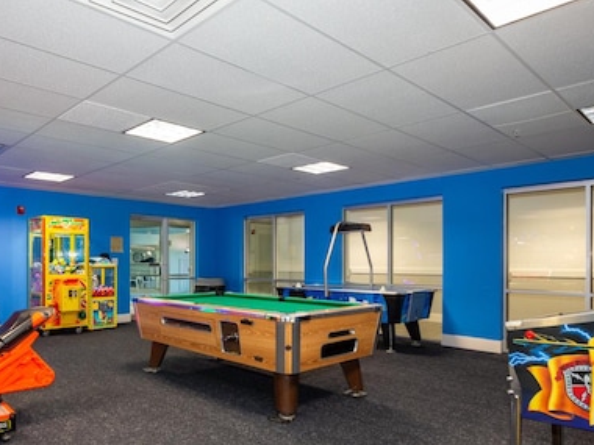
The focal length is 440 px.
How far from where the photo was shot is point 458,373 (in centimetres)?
526

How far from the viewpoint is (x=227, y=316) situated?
12.4 ft

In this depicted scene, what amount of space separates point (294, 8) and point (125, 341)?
5718 mm

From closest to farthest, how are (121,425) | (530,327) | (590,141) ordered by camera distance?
(530,327), (121,425), (590,141)

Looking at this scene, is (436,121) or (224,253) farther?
(224,253)

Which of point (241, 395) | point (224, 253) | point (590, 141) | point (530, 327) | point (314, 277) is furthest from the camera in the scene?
point (224, 253)

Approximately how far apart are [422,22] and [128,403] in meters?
3.59

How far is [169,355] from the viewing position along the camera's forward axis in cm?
560

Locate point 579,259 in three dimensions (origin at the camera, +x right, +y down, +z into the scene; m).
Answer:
(4.55, 0.65, 8.11)

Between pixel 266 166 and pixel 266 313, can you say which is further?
pixel 266 166

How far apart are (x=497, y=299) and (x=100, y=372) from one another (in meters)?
5.33

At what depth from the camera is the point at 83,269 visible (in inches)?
281

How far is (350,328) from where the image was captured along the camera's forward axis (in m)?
3.95

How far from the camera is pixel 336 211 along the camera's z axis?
27.4ft

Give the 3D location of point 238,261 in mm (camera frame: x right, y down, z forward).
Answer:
(-1371, 898, 9931)

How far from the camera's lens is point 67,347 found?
5.85 m

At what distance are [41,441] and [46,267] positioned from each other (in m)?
4.52

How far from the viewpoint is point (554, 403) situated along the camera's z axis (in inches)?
81.6

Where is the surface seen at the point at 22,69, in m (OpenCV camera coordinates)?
(-1.81, -1.01, 2.73)

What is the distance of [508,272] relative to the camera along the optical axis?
666 centimetres

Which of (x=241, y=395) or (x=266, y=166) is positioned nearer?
(x=241, y=395)

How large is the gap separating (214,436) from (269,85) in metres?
2.57

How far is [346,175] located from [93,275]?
461cm
